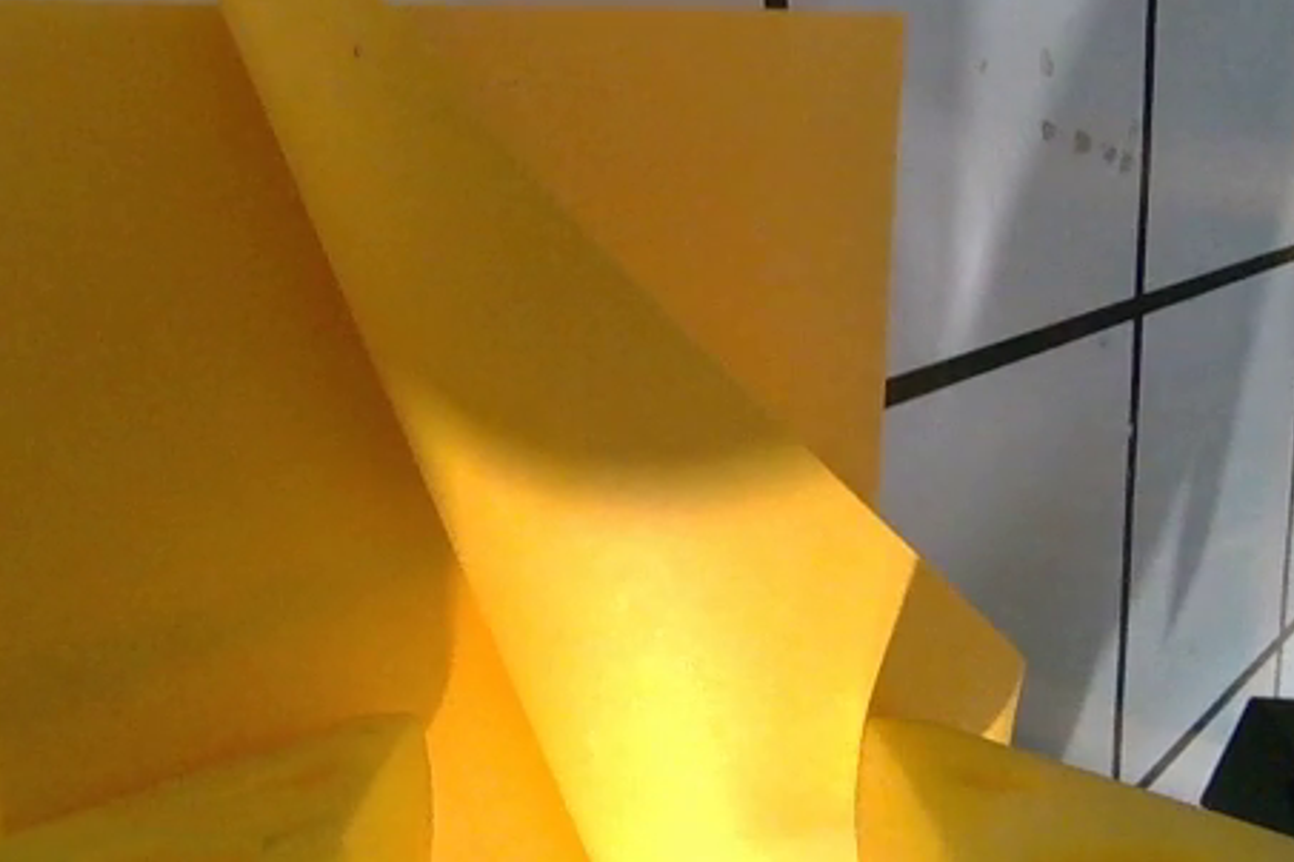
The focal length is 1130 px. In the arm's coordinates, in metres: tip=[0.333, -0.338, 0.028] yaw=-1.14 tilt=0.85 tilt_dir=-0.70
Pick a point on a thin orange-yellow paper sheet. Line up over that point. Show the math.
Thin orange-yellow paper sheet: pixel (192, 509)
Going straight down, the gripper lands at: (629, 766)
Offset right in the picture ≈ -0.028 m
Offset up in the picture ≈ 0.025 m
Picture right, in the arm's axes = (cos(yaw), sin(yaw)) = (cos(-1.14), sin(-1.14)) = (0.418, -0.909)
Picture up, in the arm's axes = (-sin(yaw), cos(yaw)) = (0.909, 0.418)
Move = offset right · picture right + offset up · picture up = -0.028 · (0.418, -0.909) + 0.025 · (0.909, 0.418) = (0.011, 0.036) m
Target = tip + move = (0.333, -0.338) + (0.011, 0.036) = (0.344, -0.302) m
Distance to move = √(0.011² + 0.036²) = 0.038 m
Lined up already (within 0.02 m)? 0.038 ≥ 0.02, so no
